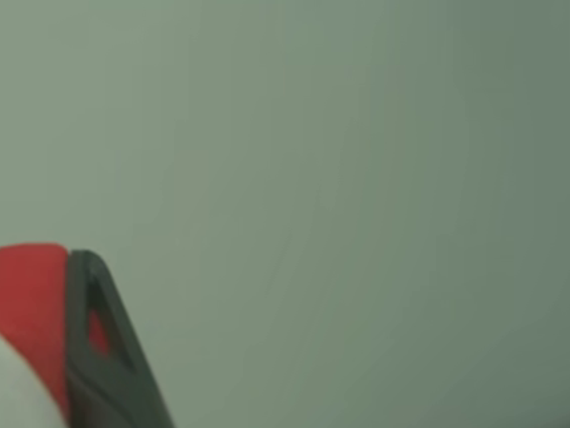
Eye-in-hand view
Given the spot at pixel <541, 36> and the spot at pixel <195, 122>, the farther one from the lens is the spot at pixel <541, 36>.
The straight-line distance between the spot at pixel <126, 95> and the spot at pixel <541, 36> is 0.402 m.
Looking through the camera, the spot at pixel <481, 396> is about 0.730 m away.
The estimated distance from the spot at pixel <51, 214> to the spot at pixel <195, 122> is 0.129 m.
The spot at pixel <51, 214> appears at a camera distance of 0.440 m.
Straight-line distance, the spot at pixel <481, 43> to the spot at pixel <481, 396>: 0.345 m.
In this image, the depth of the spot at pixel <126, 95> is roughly 0.460 m.
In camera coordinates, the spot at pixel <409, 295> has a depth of 0.646 m.
